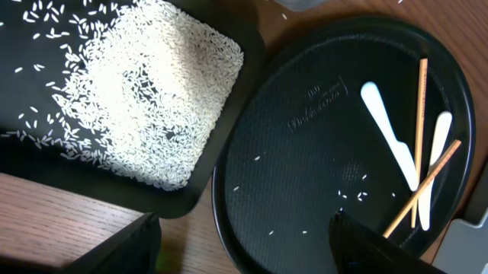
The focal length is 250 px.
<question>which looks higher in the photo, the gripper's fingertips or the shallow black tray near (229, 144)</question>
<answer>The shallow black tray near (229, 144) is higher in the photo.</answer>
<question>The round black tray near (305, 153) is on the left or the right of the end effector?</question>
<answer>That's right.</answer>
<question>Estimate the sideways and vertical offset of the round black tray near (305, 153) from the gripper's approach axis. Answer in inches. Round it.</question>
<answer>The in-plane displacement from the gripper axis to the round black tray near (305, 153) amounts to 3 inches right and 3 inches down.</answer>
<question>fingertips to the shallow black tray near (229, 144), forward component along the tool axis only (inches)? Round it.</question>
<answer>About 6 inches, forward only.</answer>
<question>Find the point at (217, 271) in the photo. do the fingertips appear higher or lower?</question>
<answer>The fingertips are higher in the photo.</answer>
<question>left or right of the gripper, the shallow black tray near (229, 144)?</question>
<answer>That's left.</answer>
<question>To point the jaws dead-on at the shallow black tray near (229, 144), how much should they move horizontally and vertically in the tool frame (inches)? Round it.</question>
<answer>The gripper should go 1 inch to the left and 2 inches down.</answer>
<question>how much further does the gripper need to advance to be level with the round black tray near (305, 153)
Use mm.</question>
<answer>183 millimeters from the fingertips.</answer>
